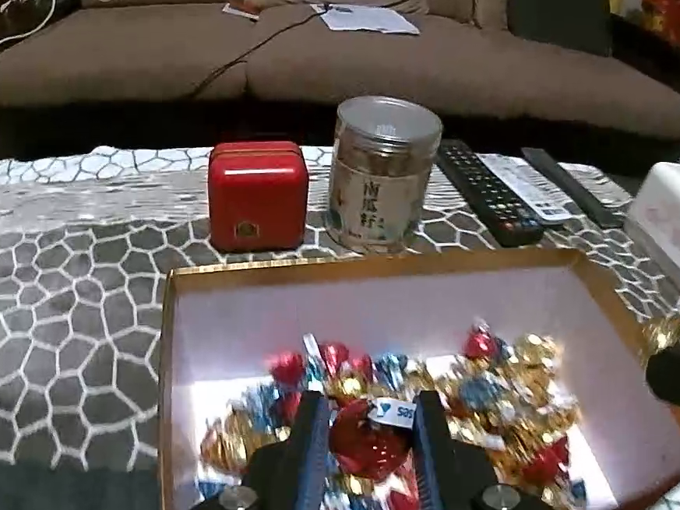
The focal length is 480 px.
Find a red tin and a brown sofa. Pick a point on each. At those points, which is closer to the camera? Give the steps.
Red tin: at (258, 196), depth ≈ 33.4 cm
Brown sofa: at (343, 65), depth ≈ 83.6 cm
Compare the depths: 33.4 < 83.6
Closer to the camera: red tin
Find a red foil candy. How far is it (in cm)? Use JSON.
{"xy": [367, 449], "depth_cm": 12.8}
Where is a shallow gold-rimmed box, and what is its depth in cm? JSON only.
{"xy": [375, 262], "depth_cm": 24.6}
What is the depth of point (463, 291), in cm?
27.5
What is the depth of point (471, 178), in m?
0.471
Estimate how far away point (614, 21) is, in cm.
129.2
